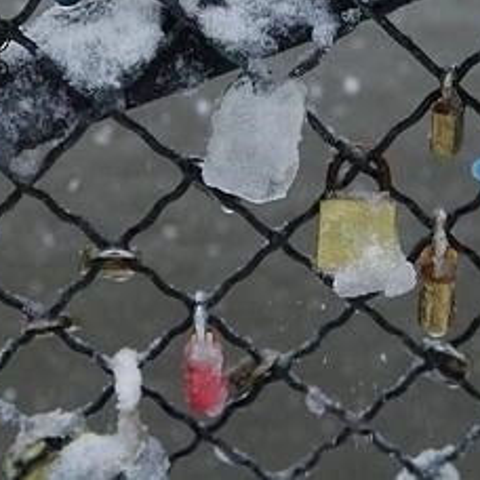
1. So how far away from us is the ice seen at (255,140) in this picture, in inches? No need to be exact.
33 inches.
